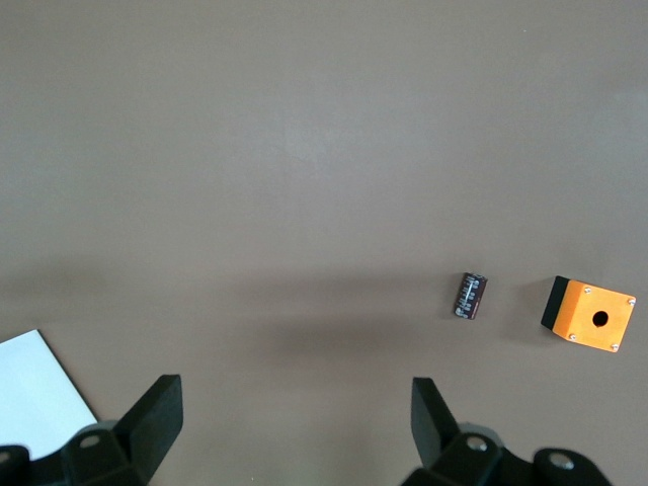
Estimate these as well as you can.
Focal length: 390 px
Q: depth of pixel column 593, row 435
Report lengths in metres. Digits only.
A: 0.596
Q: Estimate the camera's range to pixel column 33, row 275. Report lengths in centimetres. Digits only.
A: 57.5
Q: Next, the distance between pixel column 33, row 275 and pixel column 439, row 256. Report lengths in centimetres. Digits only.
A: 59.8
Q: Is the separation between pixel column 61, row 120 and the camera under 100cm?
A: yes
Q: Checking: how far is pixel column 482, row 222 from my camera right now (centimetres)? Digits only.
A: 55.8
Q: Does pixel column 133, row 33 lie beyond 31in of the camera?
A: no
